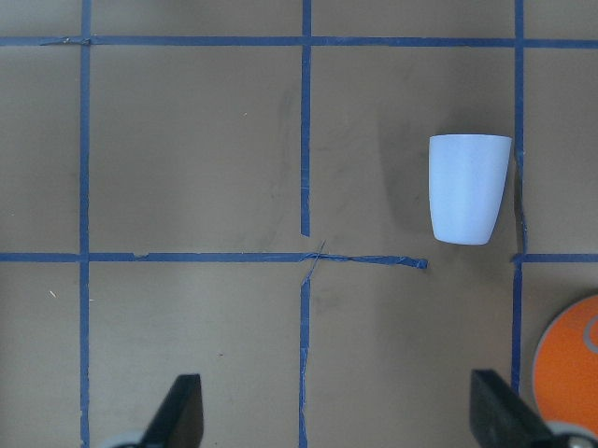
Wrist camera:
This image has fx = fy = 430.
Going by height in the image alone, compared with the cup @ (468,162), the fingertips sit lower.
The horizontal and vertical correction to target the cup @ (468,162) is 145 mm to the right and 91 mm up.
